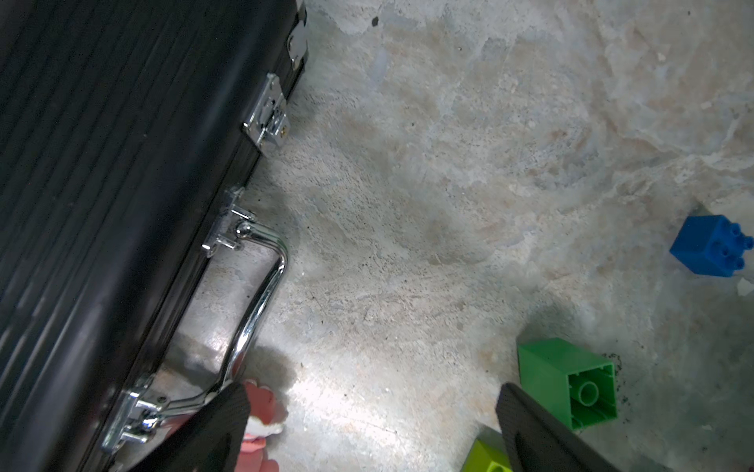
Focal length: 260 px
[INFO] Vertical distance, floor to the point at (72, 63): 2.5 inches
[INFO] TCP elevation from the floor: 3.0 inches
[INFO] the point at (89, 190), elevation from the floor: 2.5 inches
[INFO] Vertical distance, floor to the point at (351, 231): 0.0 inches
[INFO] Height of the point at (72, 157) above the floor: 2.5 inches
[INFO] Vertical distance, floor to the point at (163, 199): 2.5 inches
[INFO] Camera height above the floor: 6.6 inches
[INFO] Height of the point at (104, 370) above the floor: 2.3 inches
